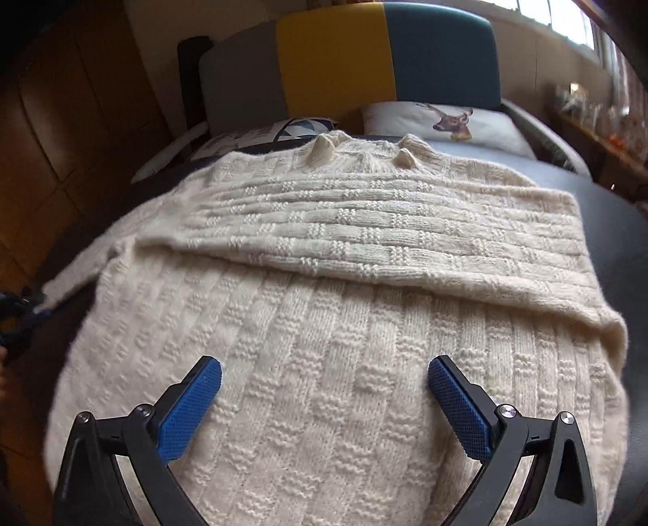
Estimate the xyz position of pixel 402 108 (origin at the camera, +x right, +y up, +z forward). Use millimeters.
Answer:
(223, 486, 543)

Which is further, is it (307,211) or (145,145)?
(145,145)

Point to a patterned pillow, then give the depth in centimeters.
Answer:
(283, 132), 61.6 centimeters

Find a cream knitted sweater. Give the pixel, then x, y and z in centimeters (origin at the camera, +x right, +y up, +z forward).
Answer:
(324, 307), at (0.1, -1.4, 13.5)

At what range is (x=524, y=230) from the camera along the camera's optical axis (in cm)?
13.7

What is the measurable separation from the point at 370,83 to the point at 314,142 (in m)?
0.61

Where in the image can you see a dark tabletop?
(632, 226)

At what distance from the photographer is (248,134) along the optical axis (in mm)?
665

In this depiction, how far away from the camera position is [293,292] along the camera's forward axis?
146 millimetres

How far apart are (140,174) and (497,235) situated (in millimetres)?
913

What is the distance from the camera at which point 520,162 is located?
23.0 cm

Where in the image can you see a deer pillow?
(445,121)

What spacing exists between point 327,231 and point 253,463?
5.65 inches

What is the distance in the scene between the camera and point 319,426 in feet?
0.32

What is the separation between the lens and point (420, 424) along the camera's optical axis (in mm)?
89

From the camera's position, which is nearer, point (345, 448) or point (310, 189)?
point (345, 448)

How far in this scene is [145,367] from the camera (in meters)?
0.12

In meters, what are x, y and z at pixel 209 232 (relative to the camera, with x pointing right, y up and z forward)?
(-0.090, 0.040, 0.181)

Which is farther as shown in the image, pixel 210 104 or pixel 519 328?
pixel 210 104

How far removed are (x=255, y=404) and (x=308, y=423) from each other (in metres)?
0.03

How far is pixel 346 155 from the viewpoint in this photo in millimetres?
248
